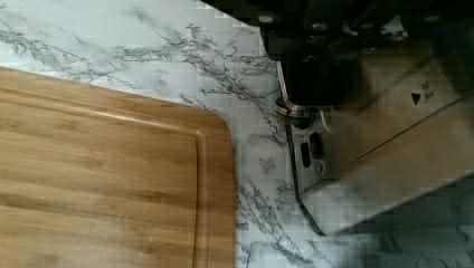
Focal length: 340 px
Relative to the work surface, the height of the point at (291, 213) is 0 mm.
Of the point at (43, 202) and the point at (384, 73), the point at (384, 73) is higher.
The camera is 242 mm above the work surface.
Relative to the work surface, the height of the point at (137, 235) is 19 mm.
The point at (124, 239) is 19 mm above the work surface.
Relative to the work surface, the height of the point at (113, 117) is 19 mm.
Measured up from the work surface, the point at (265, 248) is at 0 mm.
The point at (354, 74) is 115 mm above the work surface.
